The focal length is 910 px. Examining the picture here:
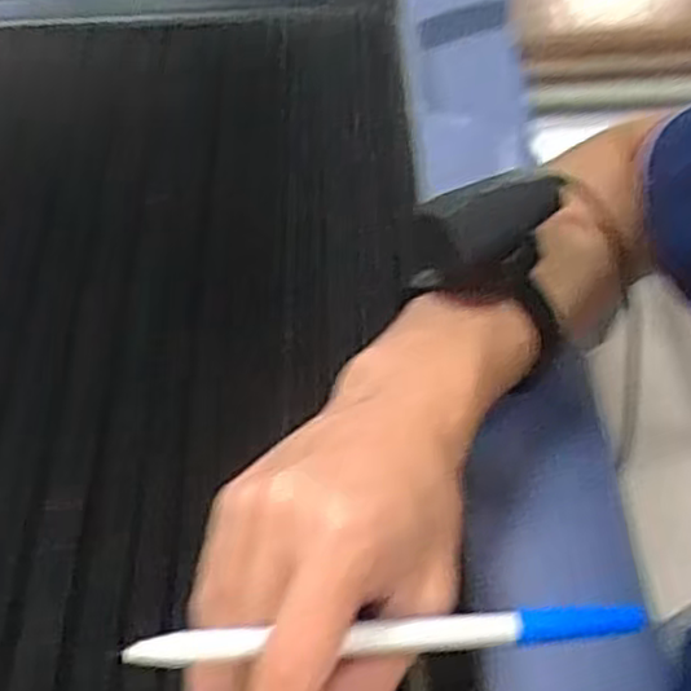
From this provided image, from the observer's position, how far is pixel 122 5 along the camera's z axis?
630 mm

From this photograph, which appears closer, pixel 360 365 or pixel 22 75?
pixel 360 365

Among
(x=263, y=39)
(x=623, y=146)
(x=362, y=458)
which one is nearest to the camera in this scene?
(x=362, y=458)

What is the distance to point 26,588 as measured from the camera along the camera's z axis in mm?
403

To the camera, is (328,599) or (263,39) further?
(263,39)

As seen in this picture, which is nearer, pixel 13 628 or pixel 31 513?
pixel 13 628

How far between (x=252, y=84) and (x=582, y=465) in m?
0.337

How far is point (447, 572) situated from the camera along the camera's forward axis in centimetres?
30.5

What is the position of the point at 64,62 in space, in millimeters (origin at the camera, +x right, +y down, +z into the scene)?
(-196, -197, 628)

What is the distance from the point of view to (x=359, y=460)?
0.307m

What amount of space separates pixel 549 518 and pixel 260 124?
1.058ft

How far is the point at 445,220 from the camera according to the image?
0.360 meters

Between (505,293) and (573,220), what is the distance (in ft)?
0.205

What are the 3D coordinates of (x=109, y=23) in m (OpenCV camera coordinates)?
(-0.163, -0.222, 0.624)

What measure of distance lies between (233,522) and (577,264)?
21.1cm

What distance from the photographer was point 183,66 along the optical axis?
626mm

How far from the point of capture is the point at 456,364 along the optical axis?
35.9 cm

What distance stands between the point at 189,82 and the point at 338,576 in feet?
1.438

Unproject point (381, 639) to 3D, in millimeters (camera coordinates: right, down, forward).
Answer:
(11, 93, 289)

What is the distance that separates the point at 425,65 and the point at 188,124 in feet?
0.537

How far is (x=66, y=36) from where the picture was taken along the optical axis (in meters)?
0.620

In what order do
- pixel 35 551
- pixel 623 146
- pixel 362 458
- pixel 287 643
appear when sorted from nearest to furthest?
1. pixel 287 643
2. pixel 362 458
3. pixel 35 551
4. pixel 623 146

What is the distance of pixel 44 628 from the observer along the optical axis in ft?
1.286
